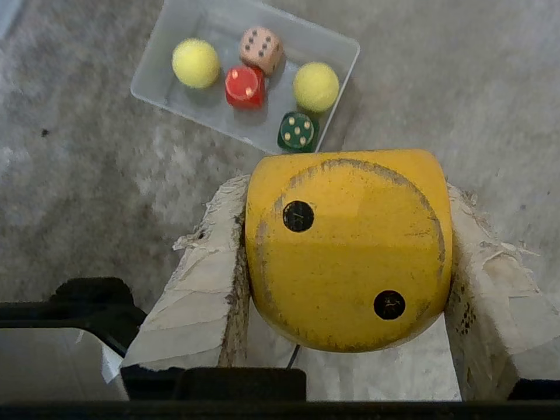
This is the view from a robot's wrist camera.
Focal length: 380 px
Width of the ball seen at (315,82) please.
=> 0.062m
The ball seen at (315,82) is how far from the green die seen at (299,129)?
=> 0.066m
